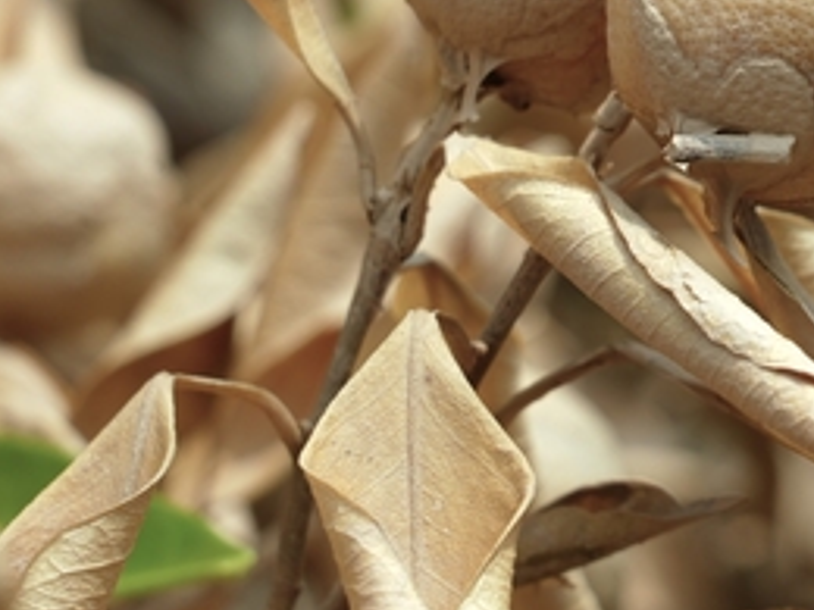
Input: depth of the fruit stem @ column 536, row 261
Round it. Answer in a sentence.
Output: The z-distance from the camera to the fruit stem @ column 536, row 261 is 14 inches.
Input: Distance, the green leaf @ column 36, row 470 to the fruit stem @ column 536, row 261? Round it. Answer in a sentence.
Output: As the crow flies, the green leaf @ column 36, row 470 to the fruit stem @ column 536, row 261 is 4 inches.
Input: How far away does the green leaf @ column 36, row 470 sit from the point where this was shot? Round it. Answer in a sentence.
Output: The green leaf @ column 36, row 470 lies at roughly 16 inches from the camera.
Input: Depth check: is the pale tan fruit @ column 799, row 14 in front of the surface at column 45, row 279 from the camera's point of view? True or false?
Output: True.
Input: Let me know the depth of the surface at column 120, row 273. Round it. Answer in a sentence.
Output: The surface at column 120, row 273 sits 20 inches from the camera.
Input: What is the depth value of the surface at column 787, row 139? Round it. Answer in a sentence.
Output: From where the picture was taken, the surface at column 787, row 139 is about 13 inches away.
Input: From the viewpoint of this shot, is the surface at column 358, row 436 under 23 inches away? True or false?
Output: True.
